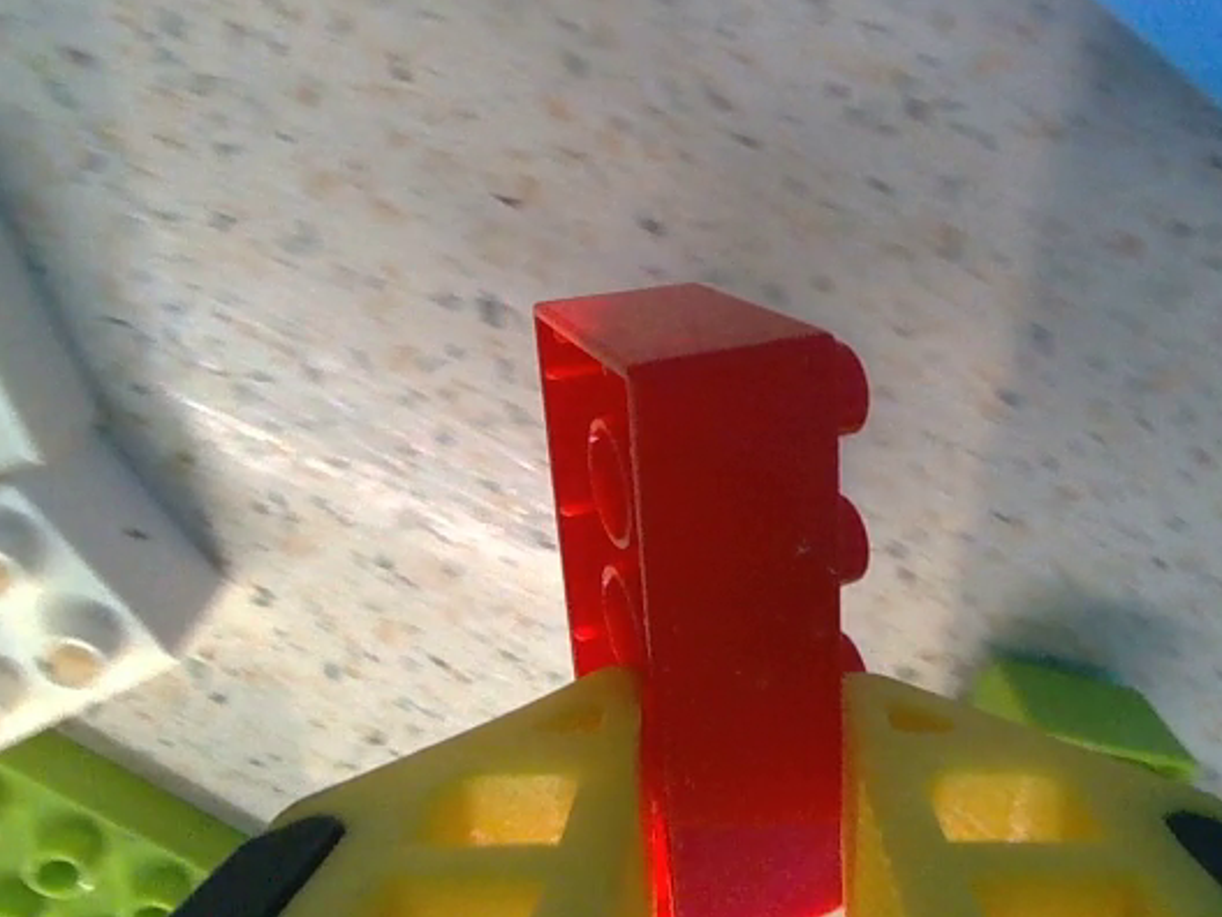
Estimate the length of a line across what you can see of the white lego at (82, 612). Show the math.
True size ≈ 3.3 cm
Edge pixels: (19, 475), (119, 692)
Size in pixels = √((119 − 19)² + (692 − 475)²) = 239 px
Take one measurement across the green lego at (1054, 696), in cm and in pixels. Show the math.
True size ≈ 3.4 cm
Edge pixels: (984, 671), (1180, 741)
Size in pixels = √((1180 − 984)² + (741 − 671)²) = 208 px
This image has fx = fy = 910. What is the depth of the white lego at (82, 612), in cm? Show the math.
Depth = focal length × true size ÷ size in pixels = 910 × 3.3 ÷ 239 = 12.6 cm
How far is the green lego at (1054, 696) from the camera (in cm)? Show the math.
Depth = focal length × true size ÷ size in pixels = 910 × 3.4 ÷ 208 = 14.9 cm
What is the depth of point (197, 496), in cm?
13.6
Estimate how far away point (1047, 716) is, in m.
0.15
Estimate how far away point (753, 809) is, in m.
0.09
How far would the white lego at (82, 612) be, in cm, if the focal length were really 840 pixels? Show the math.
Depth = focal length × true size ÷ size in pixels = 840 × 3.3 ÷ 239 = 11.6 cm
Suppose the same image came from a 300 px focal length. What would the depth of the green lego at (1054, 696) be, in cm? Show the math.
Depth = focal length × true size ÷ size in pixels = 300 × 3.4 ÷ 208 = 4.9 cm
